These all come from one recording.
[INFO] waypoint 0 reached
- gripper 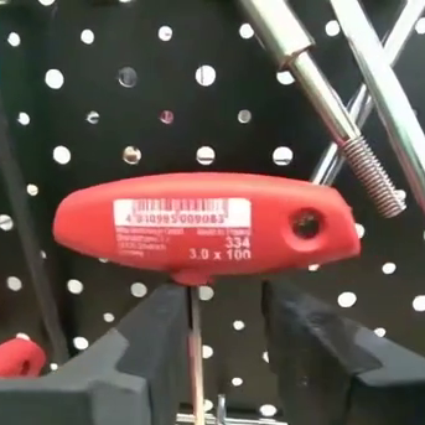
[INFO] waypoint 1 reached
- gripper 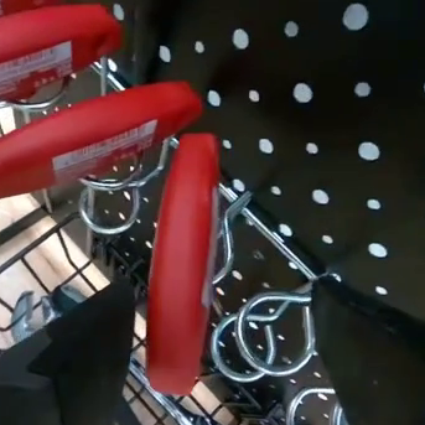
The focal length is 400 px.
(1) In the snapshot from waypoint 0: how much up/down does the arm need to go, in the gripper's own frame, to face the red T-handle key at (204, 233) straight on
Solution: Up: 2.2 centimetres
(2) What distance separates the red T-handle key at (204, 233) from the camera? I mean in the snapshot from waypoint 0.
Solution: Around 9.1 centimetres
